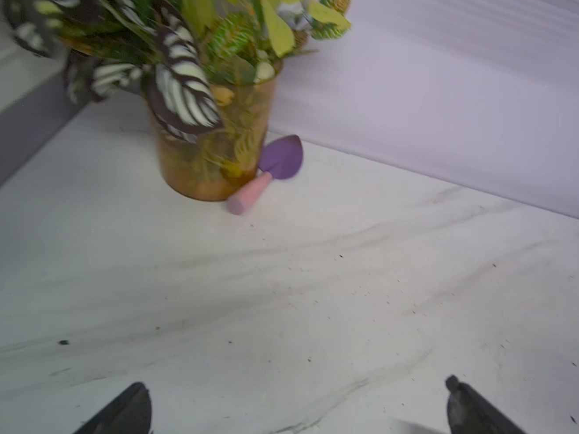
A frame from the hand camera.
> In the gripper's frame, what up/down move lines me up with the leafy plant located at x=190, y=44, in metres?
The TCP, moving up or down in the end effector's frame to center on the leafy plant located at x=190, y=44, needs to go 0.103 metres up.
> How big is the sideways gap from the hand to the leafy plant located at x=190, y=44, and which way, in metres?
0.073 metres left to line up with the leafy plant located at x=190, y=44.
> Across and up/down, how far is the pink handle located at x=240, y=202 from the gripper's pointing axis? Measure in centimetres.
In the gripper's frame, pointing the fingers straight at the pink handle located at x=240, y=202 calls for a shift of 8.3 centimetres left and 5.4 centimetres down.
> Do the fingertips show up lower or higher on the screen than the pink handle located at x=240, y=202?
In the photo, the fingertips appear lower than the pink handle located at x=240, y=202.
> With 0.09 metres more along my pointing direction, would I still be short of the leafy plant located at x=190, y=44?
yes
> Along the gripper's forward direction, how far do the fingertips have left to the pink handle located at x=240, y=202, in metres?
The pink handle located at x=240, y=202 is 0.303 metres ahead.
